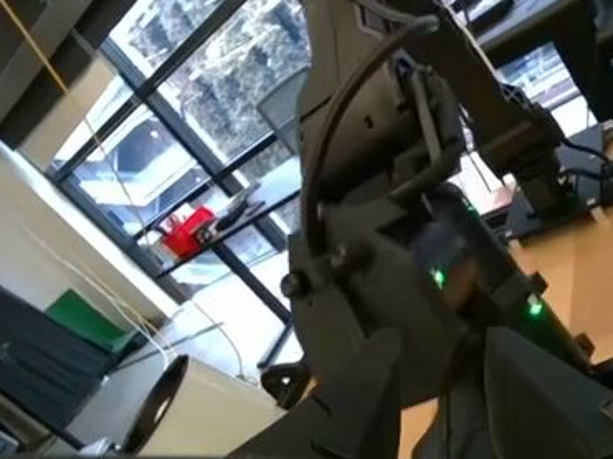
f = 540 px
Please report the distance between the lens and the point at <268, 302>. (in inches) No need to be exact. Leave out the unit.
129

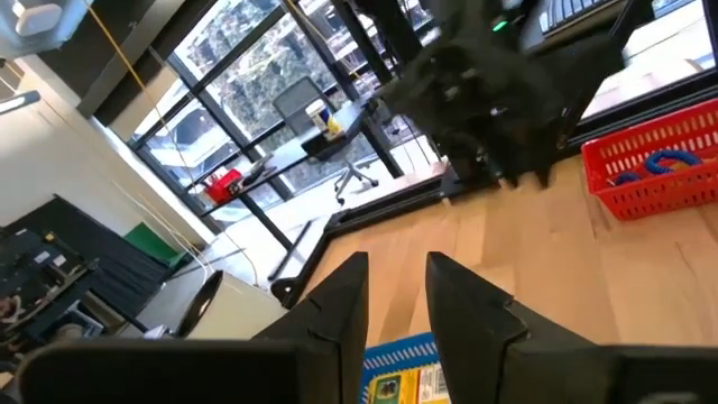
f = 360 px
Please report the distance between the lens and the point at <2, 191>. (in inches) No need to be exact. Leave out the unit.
136

